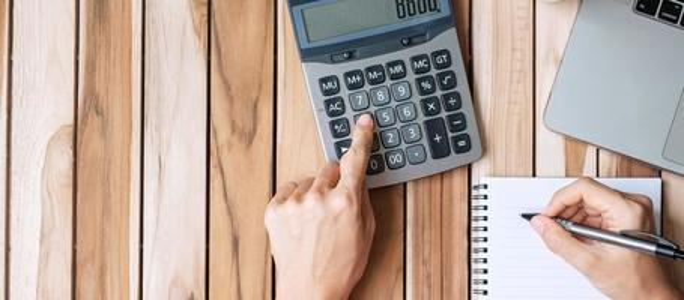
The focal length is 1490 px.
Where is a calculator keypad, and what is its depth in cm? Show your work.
Position in the image: (402, 110)
Endpoints: (325, 105), (465, 116)
Span in pixels = sqrt((465 - 325)**2 + (116 - 105)**2) = 140 px
Real span ~ 12.6 cm
Depth = focal length * real span / span in pixels = 1490 * 12.6 / 140 = 134.1 cm
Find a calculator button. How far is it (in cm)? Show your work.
Position in the image: (438, 138)
Endpoints: (433, 119), (442, 158)
Span in pixels = sqrt((442 - 433)**2 + (158 - 119)**2) = 40 px
Real span ~ 3.6 cm
Depth = focal length * real span / span in pixels = 1490 * 3.6 / 40 = 134.1 cm
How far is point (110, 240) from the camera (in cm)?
136.8
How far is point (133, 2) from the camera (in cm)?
137.0
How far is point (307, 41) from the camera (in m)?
1.344
